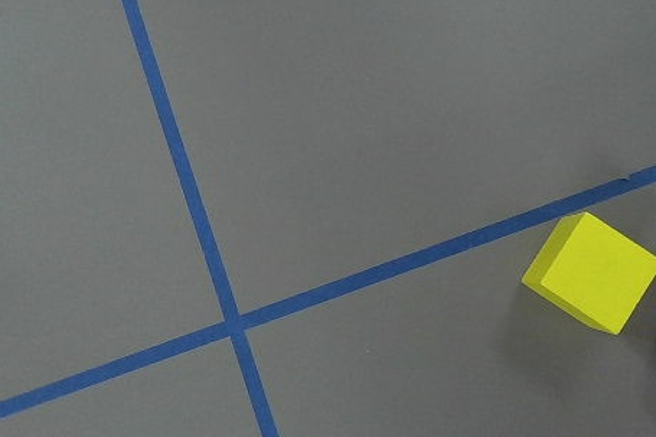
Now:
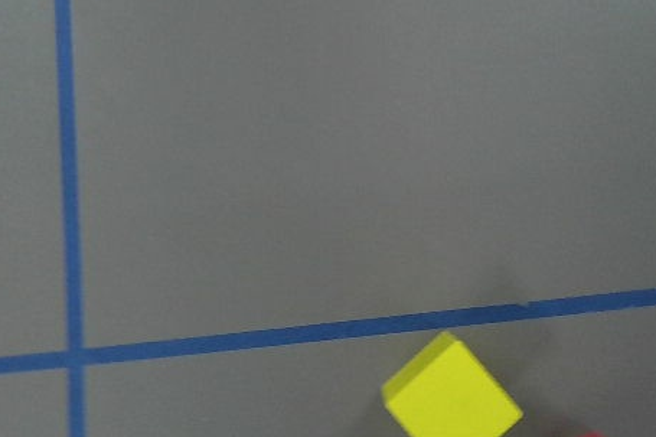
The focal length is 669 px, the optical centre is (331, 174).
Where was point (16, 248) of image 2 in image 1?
[155, 242]
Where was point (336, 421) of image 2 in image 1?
[488, 322]
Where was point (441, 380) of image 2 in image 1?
[585, 248]
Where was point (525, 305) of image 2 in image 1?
[628, 177]
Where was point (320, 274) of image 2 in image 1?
[438, 196]
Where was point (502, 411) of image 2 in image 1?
[645, 262]
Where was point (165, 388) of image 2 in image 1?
[324, 333]
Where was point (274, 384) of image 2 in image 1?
[423, 303]
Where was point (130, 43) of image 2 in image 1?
[210, 34]
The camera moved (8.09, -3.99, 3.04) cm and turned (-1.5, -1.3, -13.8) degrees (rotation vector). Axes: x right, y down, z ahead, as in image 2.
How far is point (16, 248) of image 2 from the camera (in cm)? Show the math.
Same point in image 1: (155, 242)
Lens distortion: small
Corrected for the turn = (155, 242) rotated by (1.5, 1.3, 13.8) degrees = (162, 182)
Parallax in x = 162 - 16 = 146 px
Pixels from centre = 162 - 331 = -169 px
Depth = (focal length * move right - pixels from centre * move ahead) / parallax = (669 * 8.09 - (-169) * 3.04) / 146 = (5412.21 - (-513.76)) / 146 = 5925.97 / 146 = 40.6 cm
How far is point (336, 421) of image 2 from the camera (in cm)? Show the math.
Same point in image 1: (488, 322)
Lens distortion: small
Corrected for the turn = (488, 322) rotated by (1.5, 1.3, 13.8) degrees = (465, 339)
Parallax in x = 465 - 336 = 129 px
Pixels from centre = 465 - 331 = 134 px
Depth = (focal length * move right - pixels from centre * move ahead) / parallax = (669 * 8.09 - 134 * 3.04) / 129 = (5412.21 - 407.36) / 129 = 5004.85 / 129 = 38.8 cm
